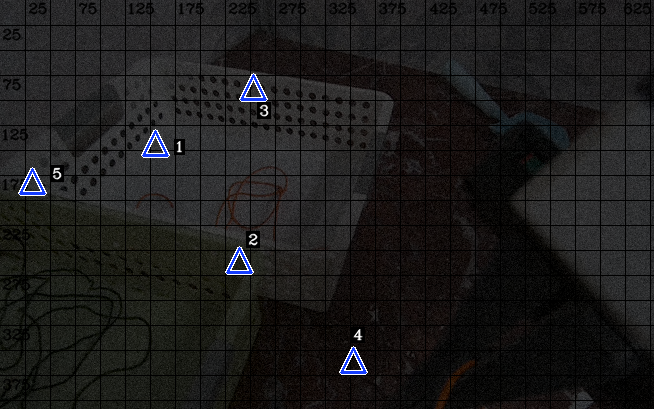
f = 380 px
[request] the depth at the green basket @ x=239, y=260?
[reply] ~26.5 centimeters.
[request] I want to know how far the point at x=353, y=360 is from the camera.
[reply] ~28.9 centimeters.
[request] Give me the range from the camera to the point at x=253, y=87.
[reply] ~42.7 centimeters.
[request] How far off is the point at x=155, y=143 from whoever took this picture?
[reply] ~46.3 centimeters.
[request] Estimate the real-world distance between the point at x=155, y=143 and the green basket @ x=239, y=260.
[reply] ~26.8 centimeters.
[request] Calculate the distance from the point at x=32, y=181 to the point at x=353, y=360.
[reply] ~31.0 centimeters.
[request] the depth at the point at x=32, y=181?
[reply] ~33.3 centimeters.
